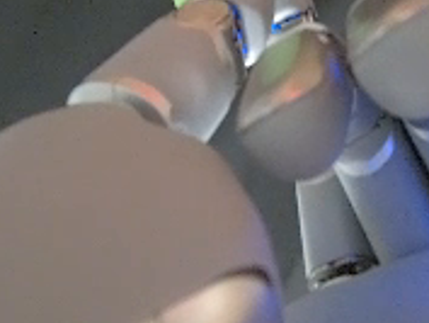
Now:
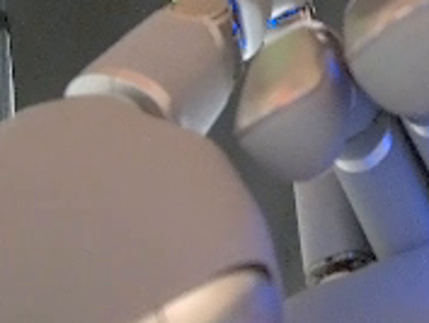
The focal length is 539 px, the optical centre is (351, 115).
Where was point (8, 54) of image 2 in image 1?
out of view
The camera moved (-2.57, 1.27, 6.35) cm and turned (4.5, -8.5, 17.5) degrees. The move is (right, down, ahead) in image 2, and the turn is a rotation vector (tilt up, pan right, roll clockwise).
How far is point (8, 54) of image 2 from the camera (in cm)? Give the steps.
Match in image 1: out of view, so can't triangulate
Estimated depth ≈ 86.9 cm
